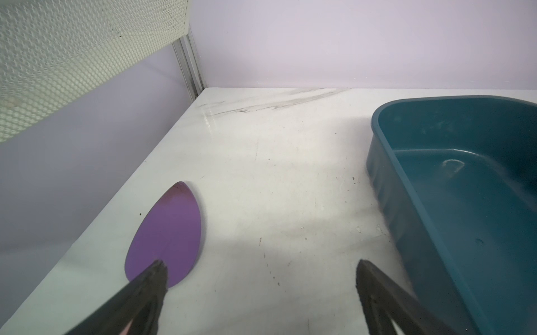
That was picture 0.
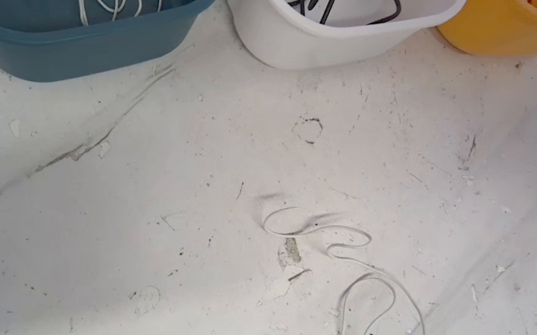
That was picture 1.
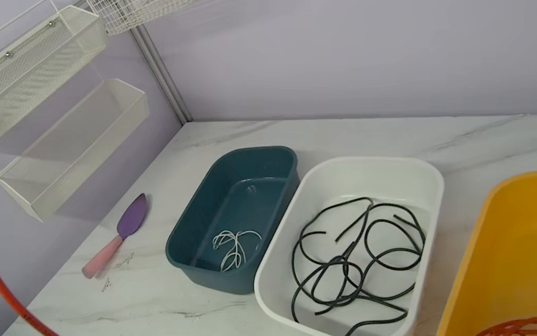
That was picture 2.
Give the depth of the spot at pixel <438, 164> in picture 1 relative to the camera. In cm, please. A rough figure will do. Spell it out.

Thirty-six centimetres

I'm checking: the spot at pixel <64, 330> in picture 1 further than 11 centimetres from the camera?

Yes

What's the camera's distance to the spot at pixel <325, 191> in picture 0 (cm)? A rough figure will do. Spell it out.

Twenty-one centimetres

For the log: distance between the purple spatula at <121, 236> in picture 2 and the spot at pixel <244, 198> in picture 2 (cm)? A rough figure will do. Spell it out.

Twenty-eight centimetres

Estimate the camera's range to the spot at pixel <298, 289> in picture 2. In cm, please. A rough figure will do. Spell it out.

Forty-seven centimetres

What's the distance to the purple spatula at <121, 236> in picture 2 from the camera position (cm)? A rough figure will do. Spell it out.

Sixty-nine centimetres

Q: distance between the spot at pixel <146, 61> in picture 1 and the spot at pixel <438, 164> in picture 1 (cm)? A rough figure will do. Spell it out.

Twenty-four centimetres

